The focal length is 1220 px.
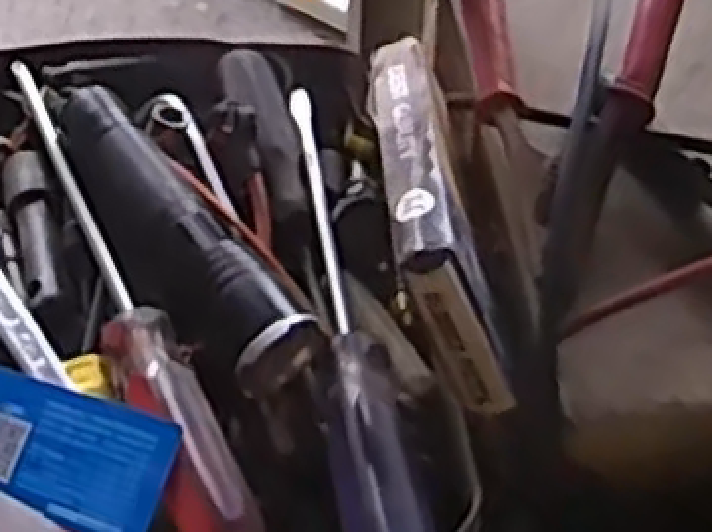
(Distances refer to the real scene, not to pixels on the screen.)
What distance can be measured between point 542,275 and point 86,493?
0.552ft

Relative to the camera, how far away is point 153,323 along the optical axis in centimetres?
42.5

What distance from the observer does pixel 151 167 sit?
1.492ft

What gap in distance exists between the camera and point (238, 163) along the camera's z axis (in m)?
0.488

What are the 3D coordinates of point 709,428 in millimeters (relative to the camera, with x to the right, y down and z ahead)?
(122, 56, 427)

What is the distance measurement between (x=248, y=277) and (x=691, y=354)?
15.7cm

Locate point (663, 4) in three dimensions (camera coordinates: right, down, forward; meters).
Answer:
(0.116, -0.099, 0.454)

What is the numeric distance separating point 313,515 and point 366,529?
2.10 inches

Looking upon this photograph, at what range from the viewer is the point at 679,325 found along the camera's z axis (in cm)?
43.6

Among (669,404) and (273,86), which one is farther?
(273,86)

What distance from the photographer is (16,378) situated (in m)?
0.429

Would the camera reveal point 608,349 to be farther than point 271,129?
No

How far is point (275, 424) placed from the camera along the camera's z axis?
0.437 metres

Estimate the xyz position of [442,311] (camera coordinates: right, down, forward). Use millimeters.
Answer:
(27, 14, 387)

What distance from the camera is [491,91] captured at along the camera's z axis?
456mm

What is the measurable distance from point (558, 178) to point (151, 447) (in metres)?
0.167

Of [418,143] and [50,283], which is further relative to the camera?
[50,283]

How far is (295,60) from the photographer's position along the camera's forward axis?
21.19 inches

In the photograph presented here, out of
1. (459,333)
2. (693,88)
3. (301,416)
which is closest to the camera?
(459,333)

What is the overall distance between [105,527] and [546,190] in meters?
0.187

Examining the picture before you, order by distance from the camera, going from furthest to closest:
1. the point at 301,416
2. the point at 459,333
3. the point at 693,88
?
the point at 693,88
the point at 301,416
the point at 459,333

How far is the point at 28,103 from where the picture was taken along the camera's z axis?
19.74 inches

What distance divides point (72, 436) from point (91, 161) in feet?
0.375
